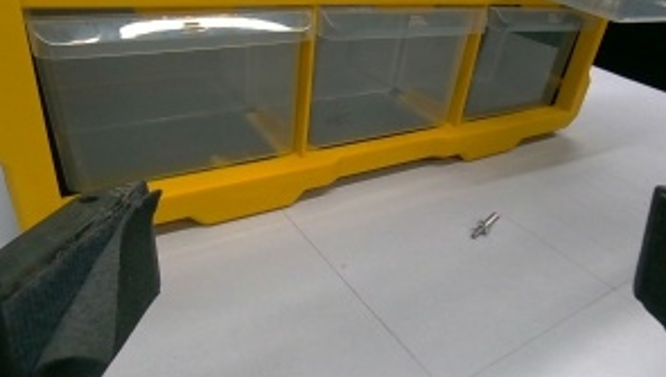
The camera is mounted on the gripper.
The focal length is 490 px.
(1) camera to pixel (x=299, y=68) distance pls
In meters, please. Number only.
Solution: 0.249
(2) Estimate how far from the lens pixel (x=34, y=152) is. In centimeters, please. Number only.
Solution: 19.1
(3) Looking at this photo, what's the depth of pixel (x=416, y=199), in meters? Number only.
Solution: 0.300
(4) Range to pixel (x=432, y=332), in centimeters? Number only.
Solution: 21.1
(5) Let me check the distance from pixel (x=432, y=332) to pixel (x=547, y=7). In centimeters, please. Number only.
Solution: 23.3
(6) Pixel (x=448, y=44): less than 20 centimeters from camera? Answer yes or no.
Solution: no
